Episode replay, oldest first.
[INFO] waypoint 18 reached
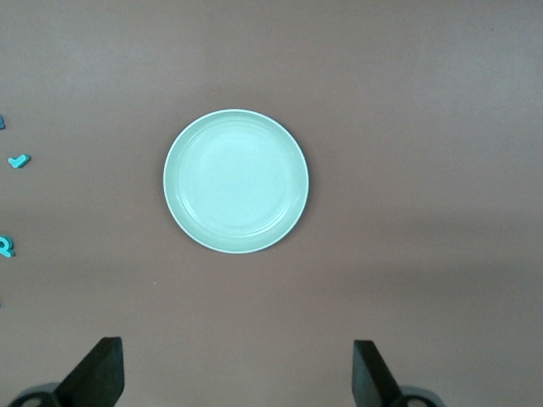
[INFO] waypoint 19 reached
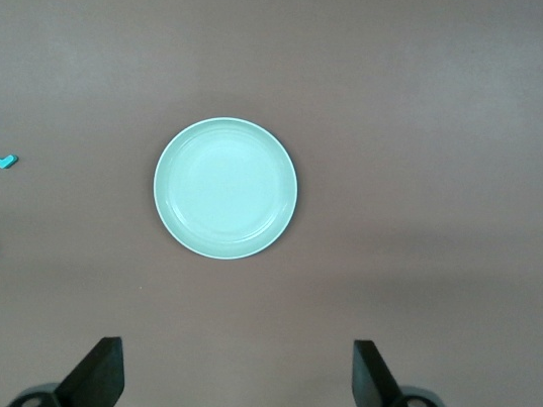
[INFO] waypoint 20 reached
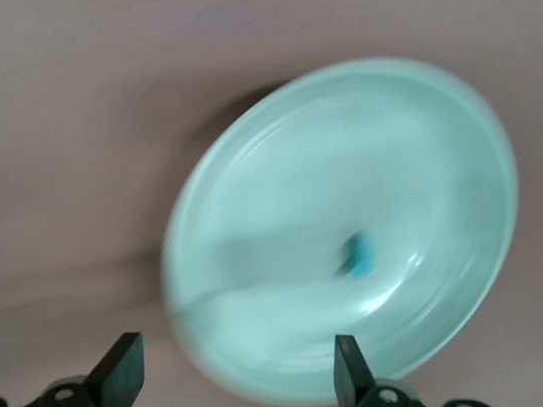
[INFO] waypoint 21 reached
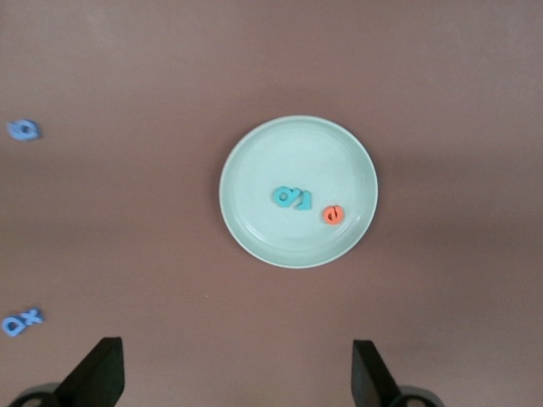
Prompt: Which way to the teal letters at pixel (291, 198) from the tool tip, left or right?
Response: right

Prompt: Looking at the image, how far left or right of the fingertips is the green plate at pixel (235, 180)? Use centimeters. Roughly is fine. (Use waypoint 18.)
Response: left 3 centimeters

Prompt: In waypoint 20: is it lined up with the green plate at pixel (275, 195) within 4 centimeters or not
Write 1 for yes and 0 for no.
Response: 0

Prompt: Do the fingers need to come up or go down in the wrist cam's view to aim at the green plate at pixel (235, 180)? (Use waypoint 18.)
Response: up

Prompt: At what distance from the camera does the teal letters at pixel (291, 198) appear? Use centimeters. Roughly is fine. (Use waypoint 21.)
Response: about 51 centimeters

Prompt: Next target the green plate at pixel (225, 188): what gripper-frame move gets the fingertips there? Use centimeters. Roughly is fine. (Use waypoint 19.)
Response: left 4 centimeters; up 4 centimeters; forward 41 centimeters

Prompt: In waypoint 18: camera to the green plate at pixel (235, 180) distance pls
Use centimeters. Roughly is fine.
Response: about 55 centimeters

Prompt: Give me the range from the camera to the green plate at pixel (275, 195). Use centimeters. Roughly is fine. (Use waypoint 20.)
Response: about 21 centimeters

